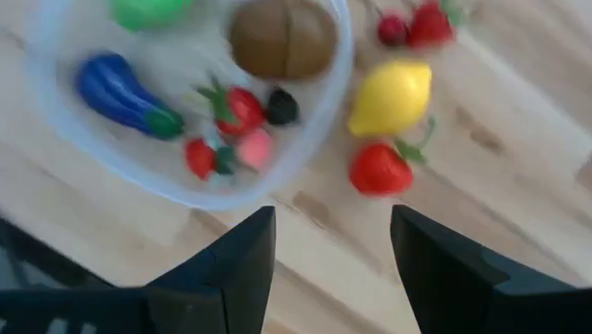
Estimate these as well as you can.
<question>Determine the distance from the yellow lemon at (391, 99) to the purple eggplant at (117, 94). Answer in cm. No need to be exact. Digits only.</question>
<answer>17</answer>
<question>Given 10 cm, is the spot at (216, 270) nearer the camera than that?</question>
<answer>yes</answer>
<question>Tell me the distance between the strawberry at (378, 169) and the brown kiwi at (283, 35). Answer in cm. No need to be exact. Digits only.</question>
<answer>10</answer>
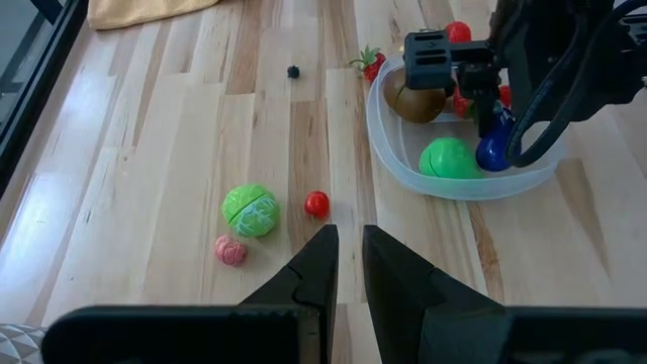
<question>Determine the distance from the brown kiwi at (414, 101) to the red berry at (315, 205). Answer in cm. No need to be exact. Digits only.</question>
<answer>14</answer>
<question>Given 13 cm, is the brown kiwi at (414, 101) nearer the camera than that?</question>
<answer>no</answer>
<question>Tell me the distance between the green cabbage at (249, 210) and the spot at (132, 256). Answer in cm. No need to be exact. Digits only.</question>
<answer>13</answer>
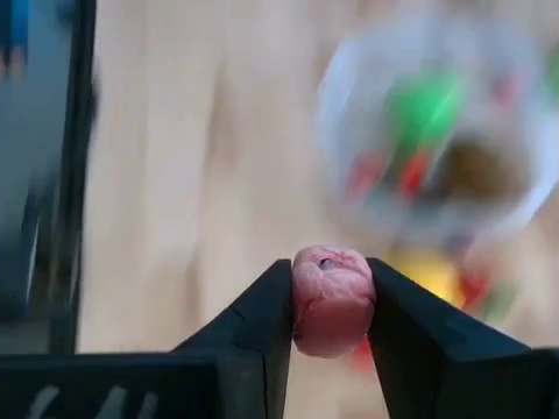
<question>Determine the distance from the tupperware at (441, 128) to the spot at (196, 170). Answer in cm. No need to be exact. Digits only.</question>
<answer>20</answer>
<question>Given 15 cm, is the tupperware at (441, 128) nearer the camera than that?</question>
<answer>no</answer>
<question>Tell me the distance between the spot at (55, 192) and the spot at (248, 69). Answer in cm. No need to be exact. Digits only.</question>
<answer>20</answer>
